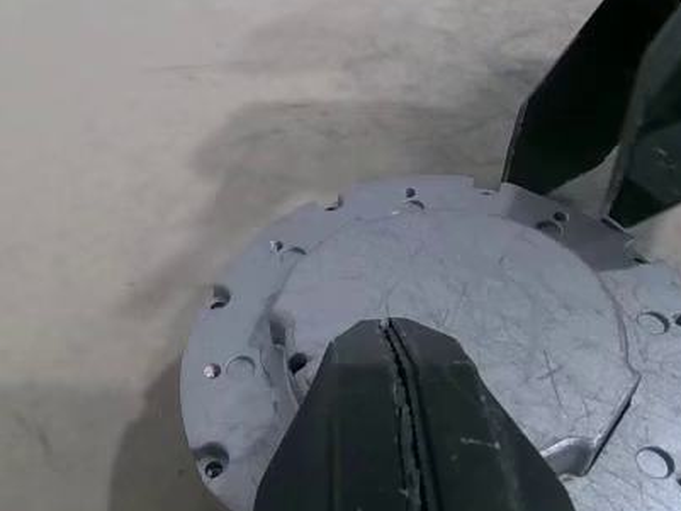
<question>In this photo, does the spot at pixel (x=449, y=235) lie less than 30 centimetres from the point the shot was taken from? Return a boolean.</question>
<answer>true</answer>
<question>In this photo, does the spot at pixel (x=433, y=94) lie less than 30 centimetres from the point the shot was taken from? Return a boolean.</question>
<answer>true</answer>
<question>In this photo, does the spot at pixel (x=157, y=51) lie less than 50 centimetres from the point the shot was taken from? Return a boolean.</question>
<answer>true</answer>
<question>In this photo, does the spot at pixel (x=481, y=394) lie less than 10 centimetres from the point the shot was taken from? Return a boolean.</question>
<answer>true</answer>
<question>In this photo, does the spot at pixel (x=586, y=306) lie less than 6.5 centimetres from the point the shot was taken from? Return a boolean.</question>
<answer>false</answer>
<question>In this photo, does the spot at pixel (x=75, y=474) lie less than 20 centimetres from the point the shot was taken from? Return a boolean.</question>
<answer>true</answer>
